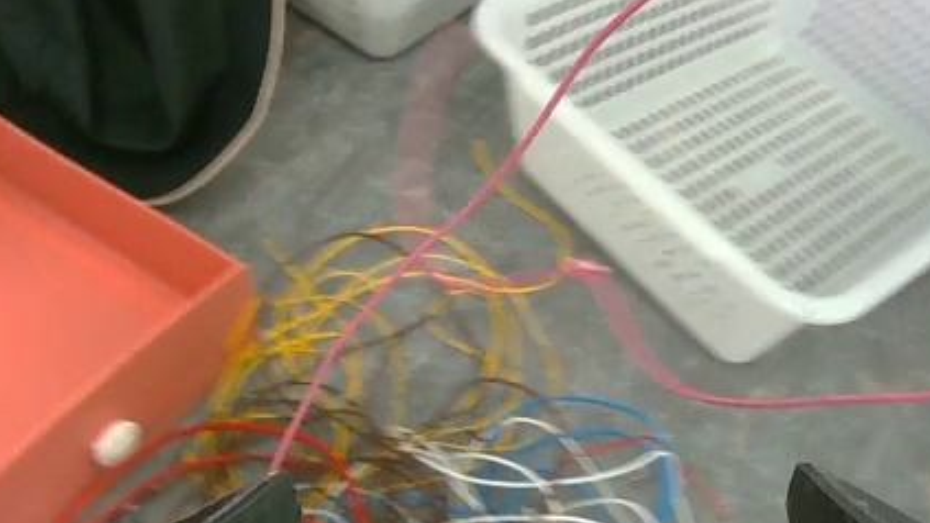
<question>Tell me the gap between the fingertips and the orange tray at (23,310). (Unit: cm)</question>
<answer>38.2 cm.</answer>
